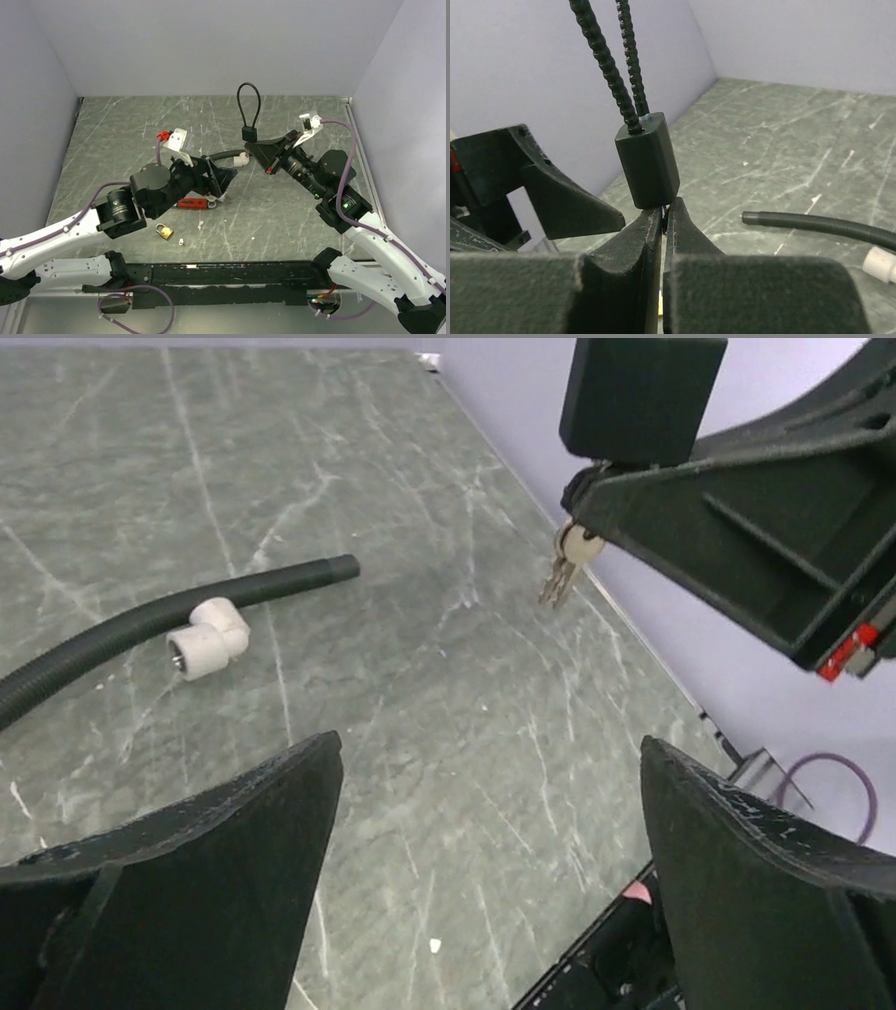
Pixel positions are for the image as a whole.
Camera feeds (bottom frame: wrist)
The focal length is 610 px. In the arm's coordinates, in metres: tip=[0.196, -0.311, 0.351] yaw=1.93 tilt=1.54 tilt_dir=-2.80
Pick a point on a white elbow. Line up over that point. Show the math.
White elbow: pixel (206, 639)
Spot straight below the gripper: (247, 978)
Offset right in the picture ≈ -0.092 m
Offset up in the picture ≈ 0.213 m
Picture right, in the arm's axes = (cos(yaw), sin(yaw)) = (cos(1.93), sin(1.93)) = (-0.352, 0.936)
Picture up, in the arm's axes = (-sin(yaw), cos(yaw)) = (-0.936, -0.352)
Move = offset right · picture right + offset up · picture up = -0.092 · (-0.352, 0.936) + 0.213 · (-0.936, -0.352) = (-0.167, -0.161) m
Target = tip + move = (0.196, -0.311) + (-0.167, -0.161) = (0.029, -0.472) m
Distance to move = √((-0.167)² + (-0.161)²) = 0.232 m
Lined up to begin with (within 0.02 m)? 0.232 ≥ 0.02, so no
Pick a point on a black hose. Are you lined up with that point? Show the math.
Black hose: pixel (61, 653)
Spot straight below the gripper: (247, 978)
Offset right in the picture ≈ -0.173 m
Offset up in the picture ≈ 0.180 m
Picture right, in the arm's axes = (cos(yaw), sin(yaw)) = (cos(1.93), sin(1.93)) = (-0.352, 0.936)
Picture up, in the arm's axes = (-sin(yaw), cos(yaw)) = (-0.936, -0.352)
Move = offset right · picture right + offset up · picture up = -0.173 · (-0.352, 0.936) + 0.180 · (-0.936, -0.352) = (-0.108, -0.225) m
Target = tip + move = (0.196, -0.311) + (-0.108, -0.225) = (0.088, -0.536) m
Distance to move = √((-0.108)² + (-0.225)²) = 0.250 m
Lined up (within 0.02 m)? 0.250 ≥ 0.02, so no
